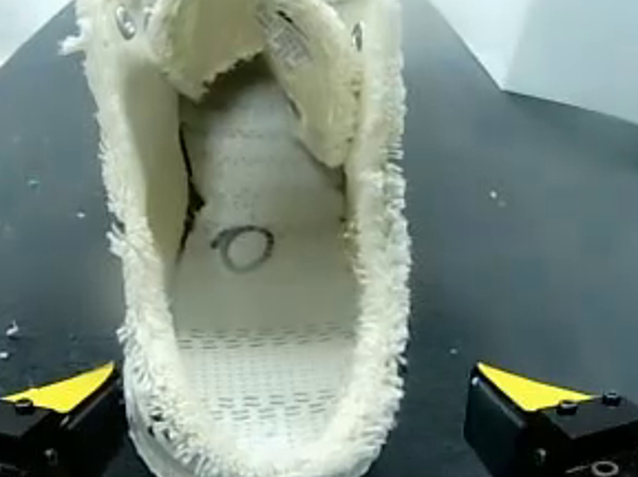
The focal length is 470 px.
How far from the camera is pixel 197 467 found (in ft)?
0.269

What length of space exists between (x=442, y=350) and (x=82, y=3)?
163 millimetres

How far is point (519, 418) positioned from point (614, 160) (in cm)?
30.4

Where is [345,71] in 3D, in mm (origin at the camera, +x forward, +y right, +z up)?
(129, 8, 48)

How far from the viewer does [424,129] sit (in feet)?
0.894

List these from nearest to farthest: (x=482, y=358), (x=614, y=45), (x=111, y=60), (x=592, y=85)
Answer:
(x=111, y=60) < (x=482, y=358) < (x=614, y=45) < (x=592, y=85)

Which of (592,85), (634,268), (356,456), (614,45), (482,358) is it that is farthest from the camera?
(592,85)

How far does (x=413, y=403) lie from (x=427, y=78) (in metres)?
0.257

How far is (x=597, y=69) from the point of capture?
32.8 cm

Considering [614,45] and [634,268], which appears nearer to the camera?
[634,268]

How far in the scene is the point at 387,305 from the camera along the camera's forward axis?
110mm

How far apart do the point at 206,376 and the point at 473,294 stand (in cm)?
11.2

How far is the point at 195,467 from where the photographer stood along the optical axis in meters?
0.082

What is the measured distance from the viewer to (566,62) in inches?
12.80

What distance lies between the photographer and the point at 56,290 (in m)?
0.150

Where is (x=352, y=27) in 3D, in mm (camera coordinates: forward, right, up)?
(126, 10, 61)

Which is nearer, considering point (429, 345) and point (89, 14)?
point (89, 14)

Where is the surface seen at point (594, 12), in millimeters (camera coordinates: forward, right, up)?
(290, 221, 175)

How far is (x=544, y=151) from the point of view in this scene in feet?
0.930

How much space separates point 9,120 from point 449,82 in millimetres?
302

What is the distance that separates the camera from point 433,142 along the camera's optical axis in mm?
263

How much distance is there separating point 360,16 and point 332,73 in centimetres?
1.9

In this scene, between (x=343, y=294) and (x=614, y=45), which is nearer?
(x=343, y=294)
